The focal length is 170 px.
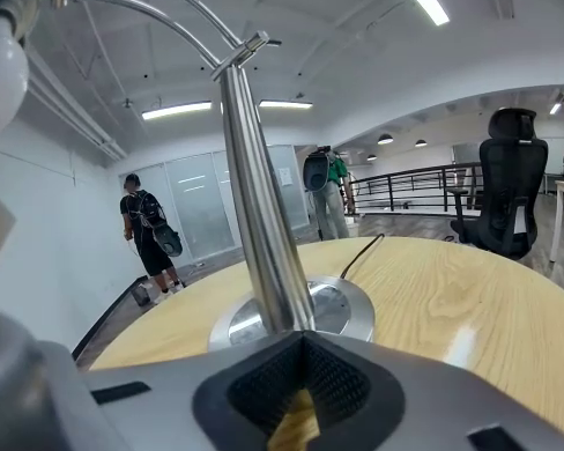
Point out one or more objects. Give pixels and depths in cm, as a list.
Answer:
- stem (259, 209): 12.2 cm

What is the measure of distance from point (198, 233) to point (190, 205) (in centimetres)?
68.4

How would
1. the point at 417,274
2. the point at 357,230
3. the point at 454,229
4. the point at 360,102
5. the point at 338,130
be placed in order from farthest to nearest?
the point at 338,130 > the point at 360,102 > the point at 357,230 > the point at 454,229 > the point at 417,274

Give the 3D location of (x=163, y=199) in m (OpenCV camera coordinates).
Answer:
(-2.760, -0.651, 3.741)

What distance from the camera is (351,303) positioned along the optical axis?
0.459 feet

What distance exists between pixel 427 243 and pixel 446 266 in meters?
0.10

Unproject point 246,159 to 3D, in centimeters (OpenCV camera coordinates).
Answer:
(-2.5, -4.7, 12.0)

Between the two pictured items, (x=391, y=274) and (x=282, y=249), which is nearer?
(x=282, y=249)

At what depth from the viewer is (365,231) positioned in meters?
2.95

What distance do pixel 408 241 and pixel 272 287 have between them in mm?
334

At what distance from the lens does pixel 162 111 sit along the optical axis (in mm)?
2556

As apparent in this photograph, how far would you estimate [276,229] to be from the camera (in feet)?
0.41

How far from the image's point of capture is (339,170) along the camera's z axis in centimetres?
212.2

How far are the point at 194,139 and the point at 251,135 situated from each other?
484.9cm

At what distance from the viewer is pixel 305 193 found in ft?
17.80

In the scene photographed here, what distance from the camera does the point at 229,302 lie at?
0.25m

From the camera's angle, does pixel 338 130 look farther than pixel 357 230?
Yes

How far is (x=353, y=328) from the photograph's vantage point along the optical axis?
0.368 feet
